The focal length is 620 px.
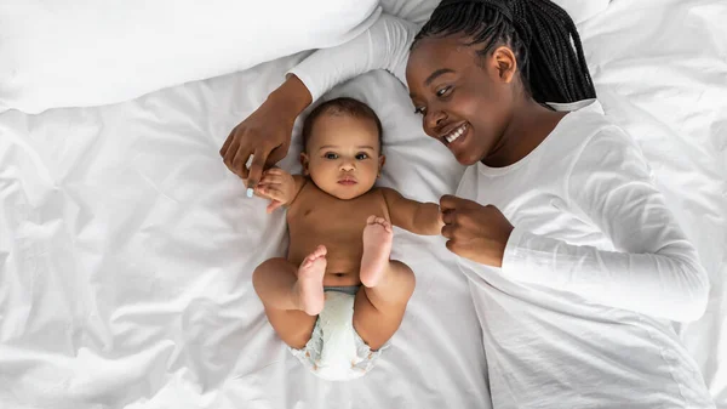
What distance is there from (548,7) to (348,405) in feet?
2.95

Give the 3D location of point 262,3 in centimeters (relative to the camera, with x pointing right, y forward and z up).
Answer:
(-19, 119, 39)

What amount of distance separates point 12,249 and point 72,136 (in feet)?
0.83

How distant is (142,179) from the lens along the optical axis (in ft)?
4.17

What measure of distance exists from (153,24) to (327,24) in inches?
13.5

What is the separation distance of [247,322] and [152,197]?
1.06ft

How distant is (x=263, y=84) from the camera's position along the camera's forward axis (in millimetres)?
1372

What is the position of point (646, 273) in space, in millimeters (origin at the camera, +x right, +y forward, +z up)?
(407, 888, -99)

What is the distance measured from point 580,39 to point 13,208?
126 cm

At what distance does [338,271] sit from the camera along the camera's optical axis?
125 centimetres

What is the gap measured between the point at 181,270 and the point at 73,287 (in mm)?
199

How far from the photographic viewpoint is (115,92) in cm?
124

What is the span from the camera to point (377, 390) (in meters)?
1.21

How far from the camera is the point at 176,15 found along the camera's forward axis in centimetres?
116

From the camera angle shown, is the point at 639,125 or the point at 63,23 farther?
the point at 639,125

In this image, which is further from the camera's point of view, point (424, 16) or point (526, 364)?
point (424, 16)

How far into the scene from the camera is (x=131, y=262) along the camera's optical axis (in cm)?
120

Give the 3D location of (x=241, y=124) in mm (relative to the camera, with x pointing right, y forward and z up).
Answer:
(-245, 1241, 161)

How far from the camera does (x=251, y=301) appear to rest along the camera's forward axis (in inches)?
48.8

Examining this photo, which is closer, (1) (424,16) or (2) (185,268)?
(2) (185,268)

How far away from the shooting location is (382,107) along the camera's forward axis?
140 centimetres
